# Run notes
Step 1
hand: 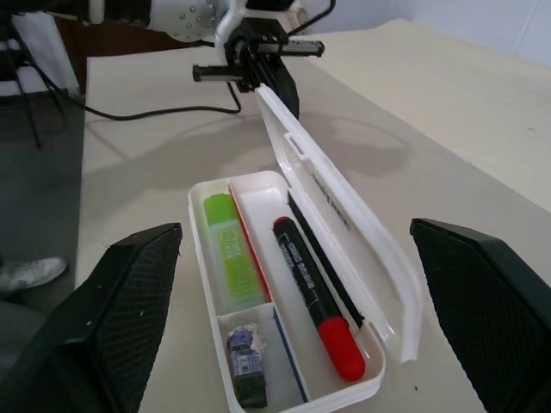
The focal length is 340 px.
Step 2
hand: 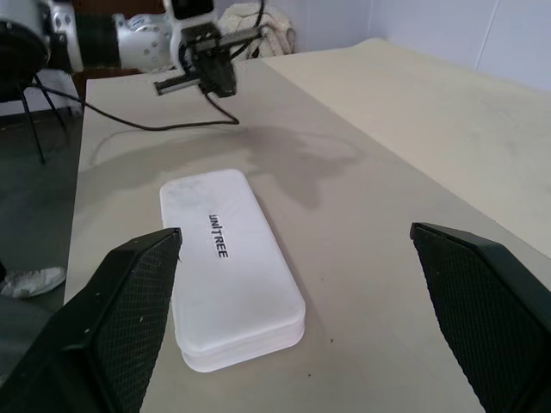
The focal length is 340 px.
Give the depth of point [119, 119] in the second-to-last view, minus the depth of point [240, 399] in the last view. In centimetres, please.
20.7 cm
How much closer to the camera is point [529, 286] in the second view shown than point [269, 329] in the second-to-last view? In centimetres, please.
15.1 cm
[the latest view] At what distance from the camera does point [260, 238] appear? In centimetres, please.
28.8 cm
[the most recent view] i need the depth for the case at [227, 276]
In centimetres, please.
25.5 cm
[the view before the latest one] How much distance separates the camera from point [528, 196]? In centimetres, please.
31.9 cm
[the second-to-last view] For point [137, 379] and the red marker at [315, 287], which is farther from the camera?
the red marker at [315, 287]
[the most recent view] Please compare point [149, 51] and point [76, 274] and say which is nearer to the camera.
point [76, 274]
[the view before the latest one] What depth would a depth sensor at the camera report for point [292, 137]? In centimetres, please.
23.4 cm
